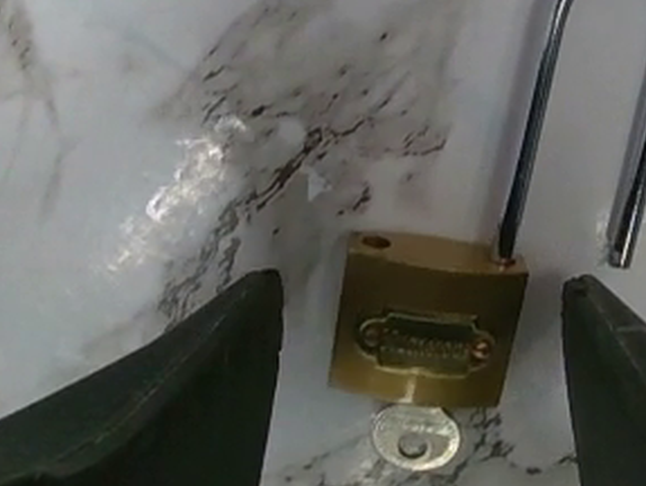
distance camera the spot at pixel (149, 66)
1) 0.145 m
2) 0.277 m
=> 1) 0.145 m
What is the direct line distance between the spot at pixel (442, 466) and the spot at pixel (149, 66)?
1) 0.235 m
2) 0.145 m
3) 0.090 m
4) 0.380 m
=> 3) 0.090 m
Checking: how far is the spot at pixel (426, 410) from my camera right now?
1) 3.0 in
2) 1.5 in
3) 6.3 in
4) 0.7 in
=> 3) 6.3 in
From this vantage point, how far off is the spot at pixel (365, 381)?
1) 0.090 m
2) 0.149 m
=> 2) 0.149 m
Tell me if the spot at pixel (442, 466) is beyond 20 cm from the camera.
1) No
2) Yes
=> 1) No
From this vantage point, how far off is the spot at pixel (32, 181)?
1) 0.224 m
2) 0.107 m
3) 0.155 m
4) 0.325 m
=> 3) 0.155 m
